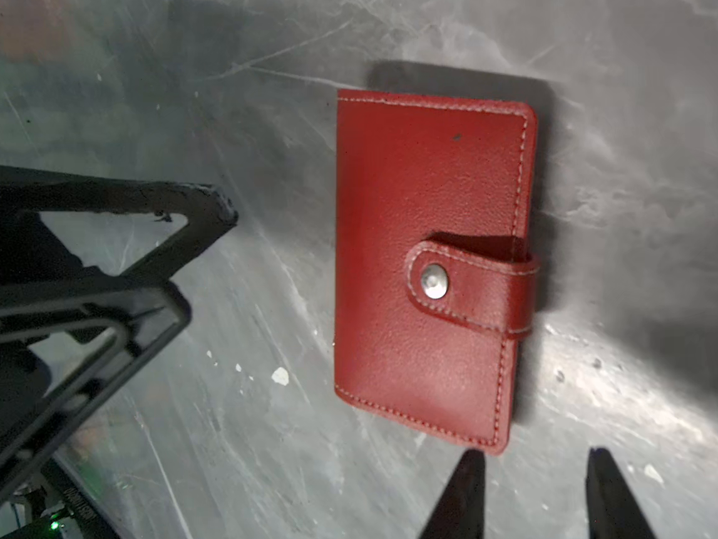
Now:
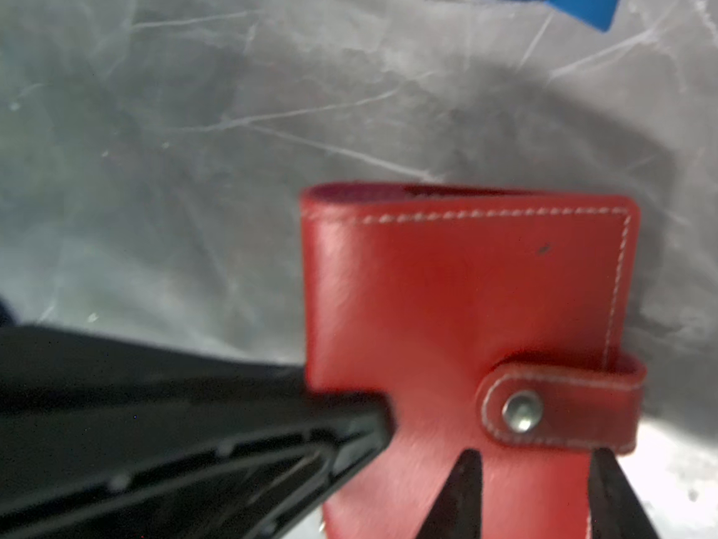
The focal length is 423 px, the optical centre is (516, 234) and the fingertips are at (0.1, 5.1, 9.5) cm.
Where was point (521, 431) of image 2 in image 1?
[433, 299]
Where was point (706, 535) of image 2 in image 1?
[610, 400]
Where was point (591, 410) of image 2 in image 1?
[486, 289]
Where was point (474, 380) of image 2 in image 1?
[406, 249]
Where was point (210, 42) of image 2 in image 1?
[220, 1]
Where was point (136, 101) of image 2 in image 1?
[175, 60]
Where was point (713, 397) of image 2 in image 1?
[608, 268]
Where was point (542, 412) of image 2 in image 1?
[447, 285]
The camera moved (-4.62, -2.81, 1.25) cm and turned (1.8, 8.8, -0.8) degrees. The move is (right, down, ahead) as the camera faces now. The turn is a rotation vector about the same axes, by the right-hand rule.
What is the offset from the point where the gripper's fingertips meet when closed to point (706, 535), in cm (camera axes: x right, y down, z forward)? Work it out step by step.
In image 1: (610, 400)
Lens distortion: small
Corrected for the turn = (610, 400) rotated by (-1.8, -8.8, 0.8) degrees = (542, 413)
Parallax in x = 542 - 706 = -164 px
Pixels from centre = 542 - 516 = 26 px
Depth = (focal length · move right - pixels from centre · move ahead) / parallax = (423 · (-4.62) - 26 · 1.25) / (-164) = (-1954.26 - 32.5) / (-164) = -1986.76 / (-164) = 12.1 cm
Right of the camera ≈ 5.4 cm
Down from the camera ≈ 8.0 cm
From the fingertips = (right, down, depth) - fingertips = (5.4, 8.0, 12.1) - (0.1, 5.1, 9.5) = (5.3, 2.9, 2.6) cm
Between the fingers? no
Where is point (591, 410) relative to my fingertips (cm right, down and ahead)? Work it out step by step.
In image 1: (486, 289)
Lens distortion: small
Corrected for the turn = (486, 289) rotated by (-1.8, -8.8, 0.8) degrees = (418, 303)
Parallax in x = 418 - 591 = -173 px
Pixels from centre = 418 - 516 = -98 px
Depth = (focal length · move right - pixels from centre · move ahead) / parallax = (423 · (-4.62) - (-98) · 1.25) / (-173) = (-1954.26 - (-122.5)) / (-173) = -1831.76 / (-173) = 10.6 cm
Right of the camera ≈ 1.9 cm
Down from the camera ≈ 4.1 cm
From the fingertips = (right, down, depth) - fingertips = (1.9, 4.1, 10.6) - (0.1, 5.1, 9.5) = (1.8, -1.0, 1.1) cm
Between the fingers? maybe
